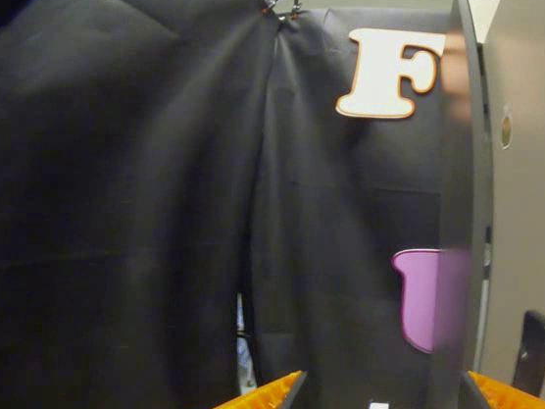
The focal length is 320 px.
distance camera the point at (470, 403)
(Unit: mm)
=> approx. 87 mm
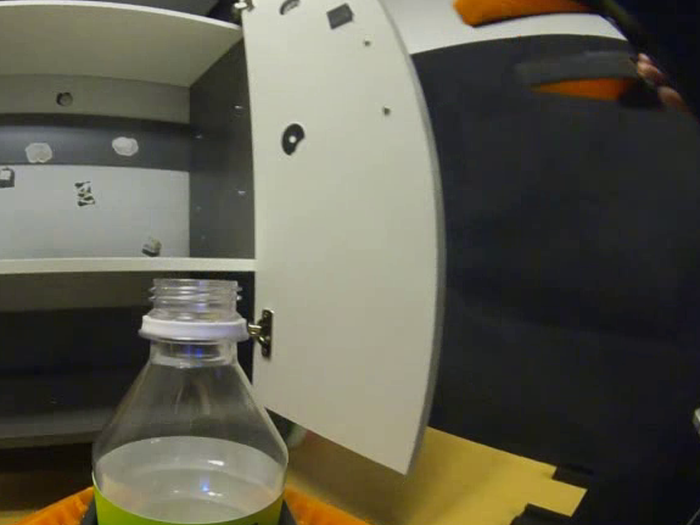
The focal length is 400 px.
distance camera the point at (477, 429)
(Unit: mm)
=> approx. 974 mm
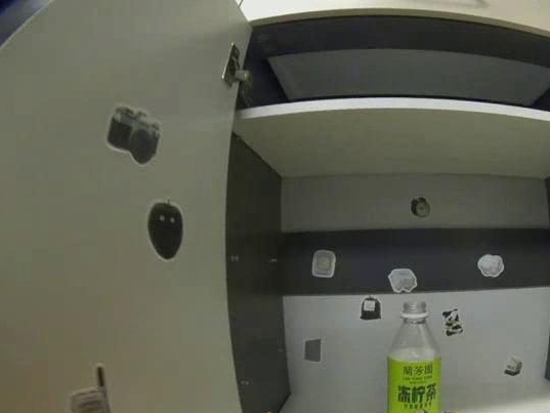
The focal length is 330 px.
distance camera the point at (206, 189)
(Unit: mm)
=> approx. 274 mm
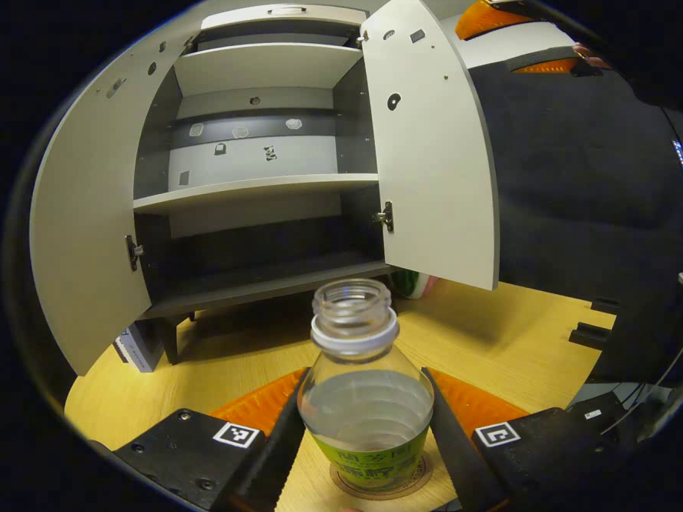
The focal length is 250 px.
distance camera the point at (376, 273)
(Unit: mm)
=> approx. 464 mm
